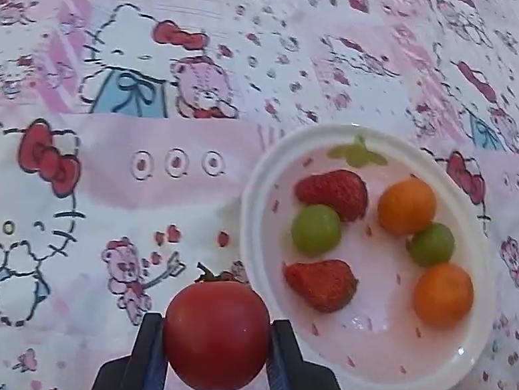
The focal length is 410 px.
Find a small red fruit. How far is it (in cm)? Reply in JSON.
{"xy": [340, 190], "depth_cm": 25.7}
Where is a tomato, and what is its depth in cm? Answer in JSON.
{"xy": [218, 326], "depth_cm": 10.6}
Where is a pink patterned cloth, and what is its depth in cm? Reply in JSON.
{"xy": [51, 139], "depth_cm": 23.1}
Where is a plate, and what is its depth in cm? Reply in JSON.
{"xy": [385, 356], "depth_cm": 23.7}
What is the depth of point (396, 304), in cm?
26.0
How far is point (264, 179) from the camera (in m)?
0.256
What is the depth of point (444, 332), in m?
0.248
